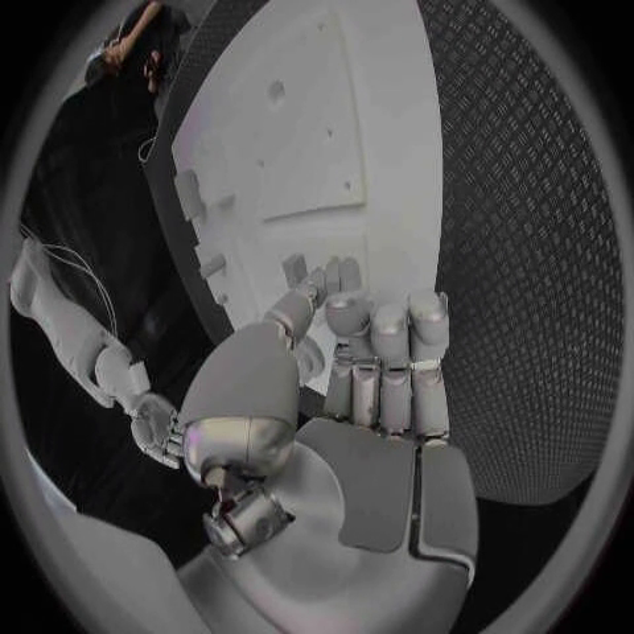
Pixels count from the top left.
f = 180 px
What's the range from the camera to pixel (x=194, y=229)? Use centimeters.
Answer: 27.6
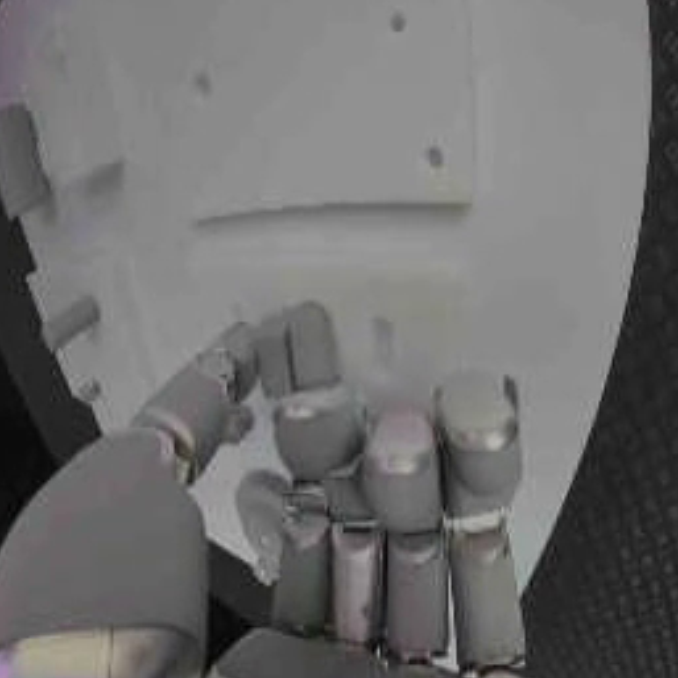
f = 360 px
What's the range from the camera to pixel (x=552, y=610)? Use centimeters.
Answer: 15.0
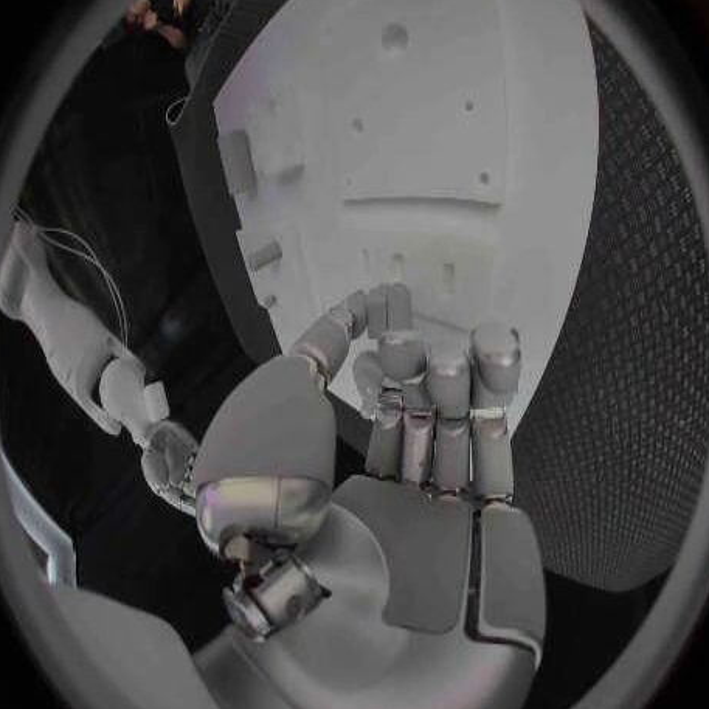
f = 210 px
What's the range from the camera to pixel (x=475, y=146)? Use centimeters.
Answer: 7.5
